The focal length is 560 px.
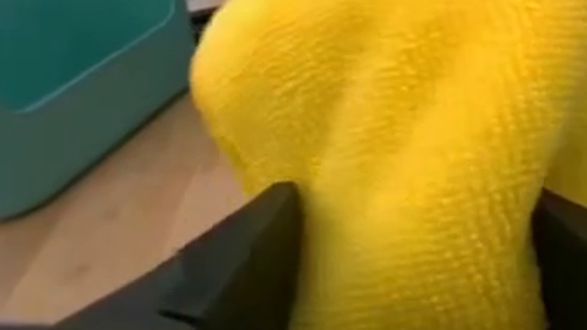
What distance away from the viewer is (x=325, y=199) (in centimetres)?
10.0

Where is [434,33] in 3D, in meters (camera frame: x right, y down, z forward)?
(0.024, -0.022, 0.091)

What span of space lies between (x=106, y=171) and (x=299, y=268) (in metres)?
0.39

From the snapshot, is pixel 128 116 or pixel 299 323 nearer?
pixel 299 323

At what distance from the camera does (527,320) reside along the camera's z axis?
8.8 cm

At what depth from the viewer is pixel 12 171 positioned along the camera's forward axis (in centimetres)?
41.8

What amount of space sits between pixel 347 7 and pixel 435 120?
1.00 inches

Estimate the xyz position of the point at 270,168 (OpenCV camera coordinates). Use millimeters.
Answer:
(-4, 1, 106)

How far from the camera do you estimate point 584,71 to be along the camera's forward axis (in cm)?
8.6

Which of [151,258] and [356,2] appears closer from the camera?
[356,2]

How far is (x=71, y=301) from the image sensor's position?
354 mm

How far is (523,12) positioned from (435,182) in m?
0.03

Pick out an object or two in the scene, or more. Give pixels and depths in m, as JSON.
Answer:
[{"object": "teal basket", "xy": [7, 80], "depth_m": 0.576}, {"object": "bunched yellow towel", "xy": [446, 101], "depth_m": 0.090}]

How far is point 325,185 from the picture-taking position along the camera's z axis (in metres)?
0.10

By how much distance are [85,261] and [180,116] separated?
0.17 metres

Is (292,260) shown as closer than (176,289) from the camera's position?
No

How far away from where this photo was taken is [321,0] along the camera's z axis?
0.10 metres

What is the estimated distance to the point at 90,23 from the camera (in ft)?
2.02
